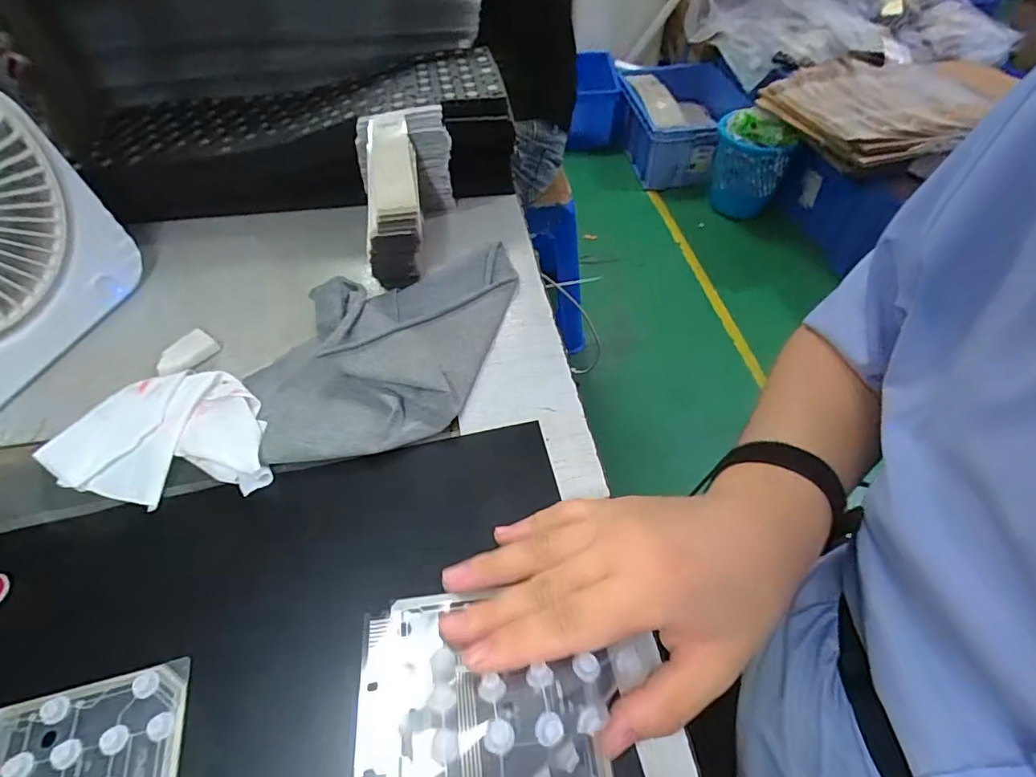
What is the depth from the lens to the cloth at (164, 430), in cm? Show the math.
Edges: (34, 459), (266, 422)
Real span across the line of sight ≈ 14.3 cm
Span in the image = √((266 - 34)² + (459 - 422)²) = 235 px
Focal length ≈ 510 px
Distance = focal length · real span / span in the image = 510 · 14.3 / 235 = 31.0 cm
